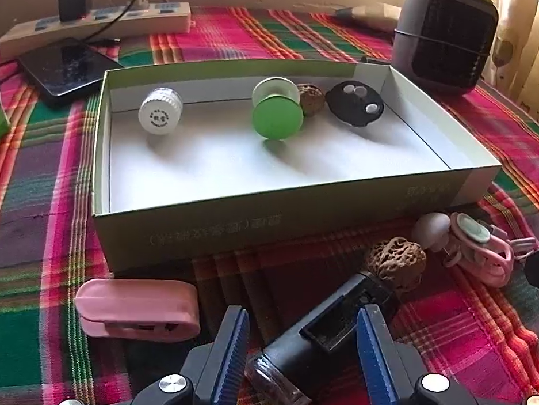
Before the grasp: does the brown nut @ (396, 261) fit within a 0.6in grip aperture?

No.

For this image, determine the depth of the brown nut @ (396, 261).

The brown nut @ (396, 261) lies at roughly 6in from the camera.

